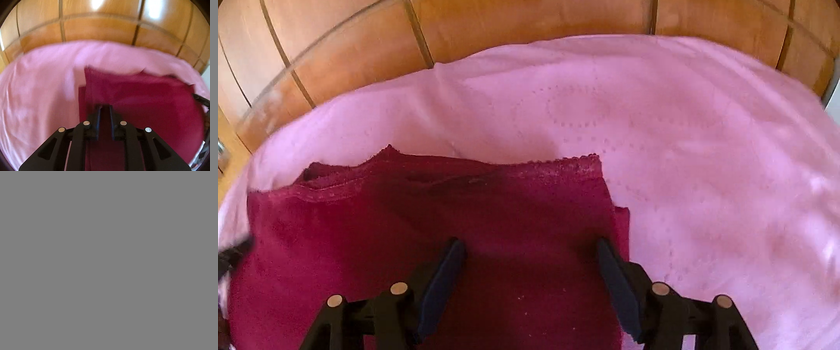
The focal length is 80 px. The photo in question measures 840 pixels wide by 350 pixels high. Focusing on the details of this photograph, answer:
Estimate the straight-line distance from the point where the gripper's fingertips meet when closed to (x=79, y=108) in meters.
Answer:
0.046

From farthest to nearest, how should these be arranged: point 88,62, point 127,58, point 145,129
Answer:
point 127,58 > point 88,62 > point 145,129

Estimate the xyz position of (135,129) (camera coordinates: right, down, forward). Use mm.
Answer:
(30, 40, 67)

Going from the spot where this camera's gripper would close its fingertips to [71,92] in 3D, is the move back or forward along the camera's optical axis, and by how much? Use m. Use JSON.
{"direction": "forward", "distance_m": 0.028}

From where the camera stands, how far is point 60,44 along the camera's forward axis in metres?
0.317

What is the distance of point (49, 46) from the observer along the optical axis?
0.307 m

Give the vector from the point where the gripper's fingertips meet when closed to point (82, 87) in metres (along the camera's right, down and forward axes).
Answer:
(-0.049, -0.038, 0.036)

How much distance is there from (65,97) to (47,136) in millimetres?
89

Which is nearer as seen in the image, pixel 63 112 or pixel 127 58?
pixel 63 112

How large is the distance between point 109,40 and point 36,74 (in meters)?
0.382

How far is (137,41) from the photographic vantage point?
377mm

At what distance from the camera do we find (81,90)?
0.533 ft

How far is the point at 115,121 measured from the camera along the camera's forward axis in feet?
0.267

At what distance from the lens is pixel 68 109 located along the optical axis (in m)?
0.136

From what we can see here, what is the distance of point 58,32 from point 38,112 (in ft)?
1.416

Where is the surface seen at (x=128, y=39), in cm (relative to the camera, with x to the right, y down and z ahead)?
(12.7, -27.1, 37.5)

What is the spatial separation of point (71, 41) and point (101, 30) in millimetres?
176

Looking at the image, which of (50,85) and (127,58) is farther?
(127,58)

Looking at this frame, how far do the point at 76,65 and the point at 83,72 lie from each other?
40mm

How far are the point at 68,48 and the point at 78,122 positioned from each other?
30.7 cm

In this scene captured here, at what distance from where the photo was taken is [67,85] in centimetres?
16.8

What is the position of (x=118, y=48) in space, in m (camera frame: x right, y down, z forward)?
(0.058, -0.174, 0.312)

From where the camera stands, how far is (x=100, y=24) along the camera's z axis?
1.026 feet

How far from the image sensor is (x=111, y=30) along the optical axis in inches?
13.31

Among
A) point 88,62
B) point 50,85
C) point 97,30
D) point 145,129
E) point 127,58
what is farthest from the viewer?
point 97,30

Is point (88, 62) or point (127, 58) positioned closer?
point (88, 62)

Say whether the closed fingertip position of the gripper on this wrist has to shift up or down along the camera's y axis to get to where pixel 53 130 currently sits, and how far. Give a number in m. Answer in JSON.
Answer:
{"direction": "down", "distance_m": 0.038}
